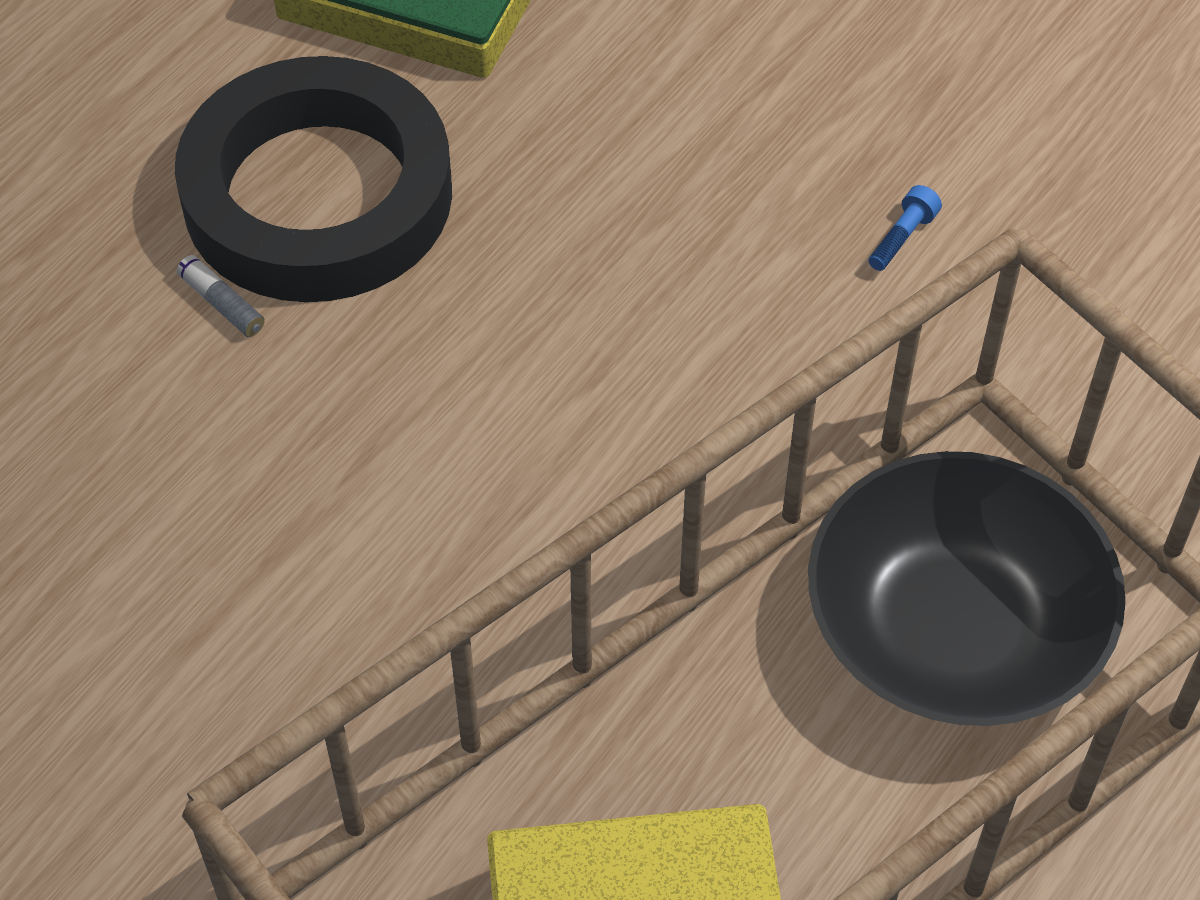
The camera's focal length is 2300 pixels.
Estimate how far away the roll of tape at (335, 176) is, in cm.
94.4
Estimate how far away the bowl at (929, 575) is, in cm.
82.5
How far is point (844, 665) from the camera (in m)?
0.82
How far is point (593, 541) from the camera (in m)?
0.76
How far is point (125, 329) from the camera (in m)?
0.93
